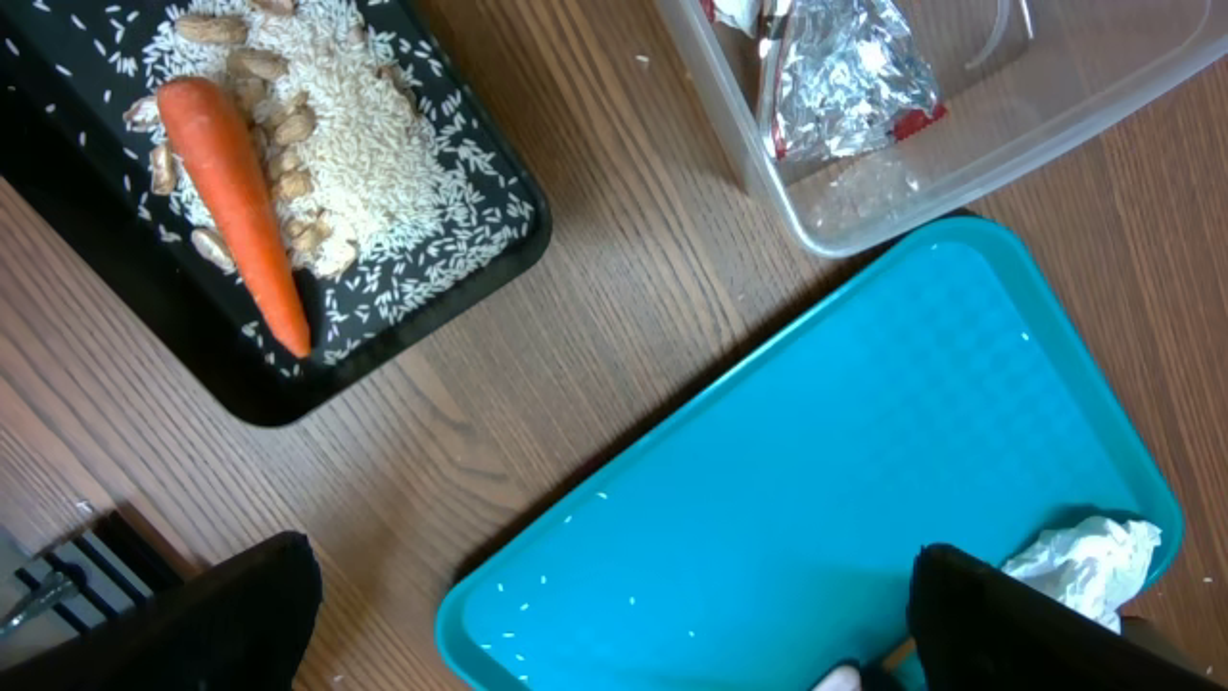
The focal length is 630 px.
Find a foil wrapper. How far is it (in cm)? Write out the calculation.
Pixel: (847, 85)
Endpoints: (762, 80), (935, 80)
Size in the image = 935 - 762 = 173 px
Physical size ≈ 8.3 cm
Depth = focal length * physical size / size in the image = 630 * 8.3 / 173 = 30.2 cm
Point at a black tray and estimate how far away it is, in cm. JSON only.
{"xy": [194, 306], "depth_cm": 31.1}
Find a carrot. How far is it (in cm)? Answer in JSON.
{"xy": [206, 131], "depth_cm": 26.1}
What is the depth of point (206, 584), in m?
0.073
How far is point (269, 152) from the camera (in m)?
0.289
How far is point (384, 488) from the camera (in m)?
0.364
